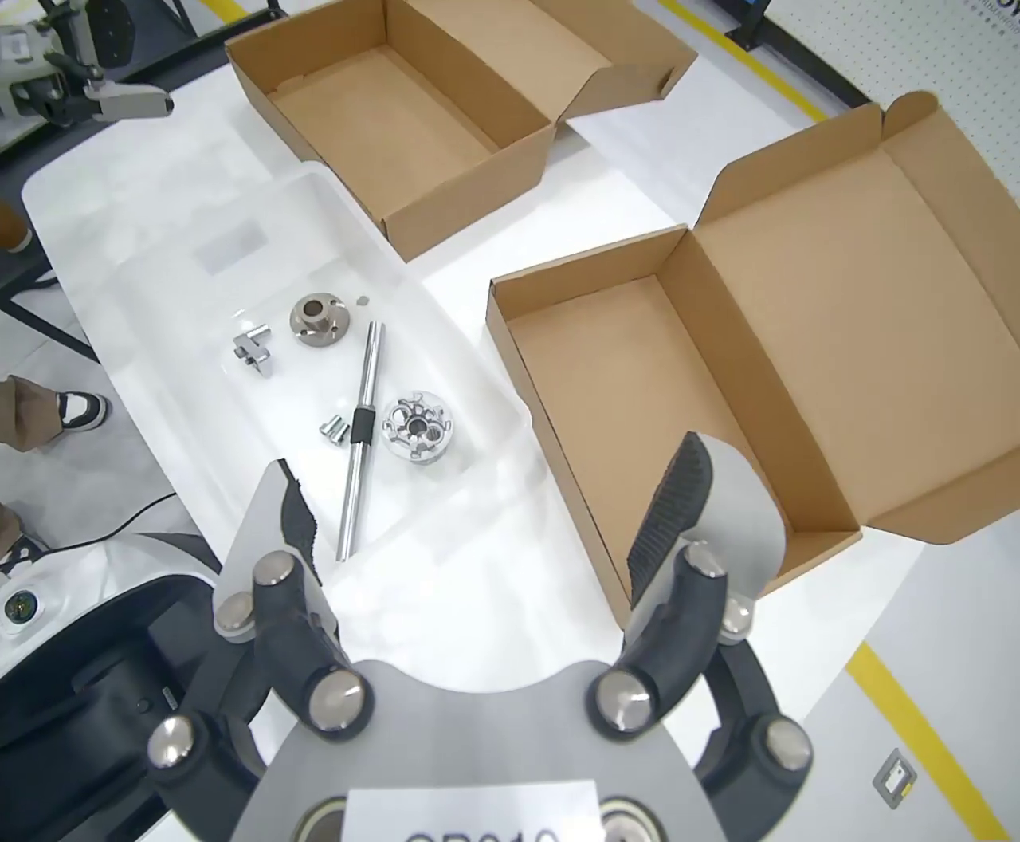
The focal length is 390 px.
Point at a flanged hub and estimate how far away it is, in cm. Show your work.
Position in the image: (318, 317)
Edges: (299, 340), (339, 299)
Span in pixels = √((339 - 299)² + (340 - 299)²) = 57 px
Real span ≈ 5.5 cm
Distance = focal length · real span / span in pixels = 390 · 5.5 / 57 = 37.6 cm
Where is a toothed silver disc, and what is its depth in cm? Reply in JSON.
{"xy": [414, 426], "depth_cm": 34.4}
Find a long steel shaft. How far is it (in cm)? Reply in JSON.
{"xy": [364, 431], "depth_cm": 34.0}
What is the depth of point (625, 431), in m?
0.376
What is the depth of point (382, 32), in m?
0.464
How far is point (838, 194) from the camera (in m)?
0.338
